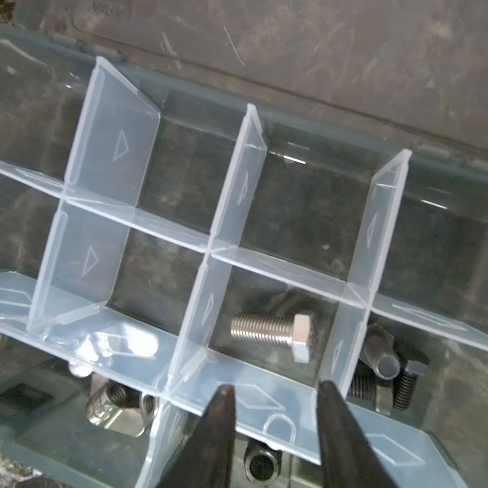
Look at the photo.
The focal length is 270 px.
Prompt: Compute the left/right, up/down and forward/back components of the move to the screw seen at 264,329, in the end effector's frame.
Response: Left: 5 mm, down: 26 mm, forward: 59 mm.

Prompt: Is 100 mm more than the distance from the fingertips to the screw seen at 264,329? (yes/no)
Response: Yes.

